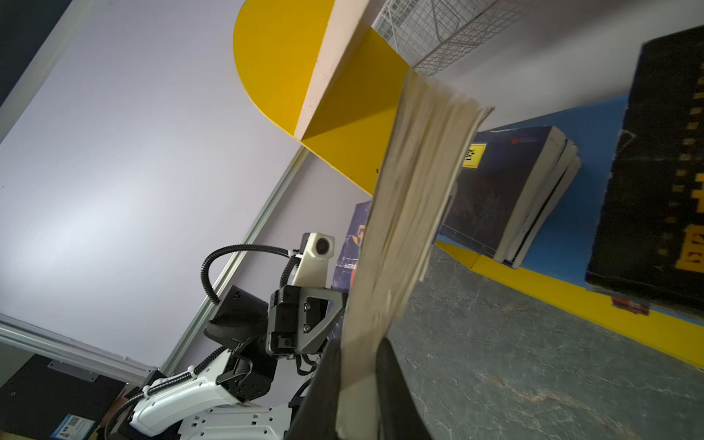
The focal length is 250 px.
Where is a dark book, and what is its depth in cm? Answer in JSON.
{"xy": [646, 263], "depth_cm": 13.1}
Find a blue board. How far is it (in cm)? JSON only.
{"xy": [590, 124], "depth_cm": 27.6}
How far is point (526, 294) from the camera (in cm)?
38.1
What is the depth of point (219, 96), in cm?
63.3
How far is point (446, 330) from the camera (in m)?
0.465
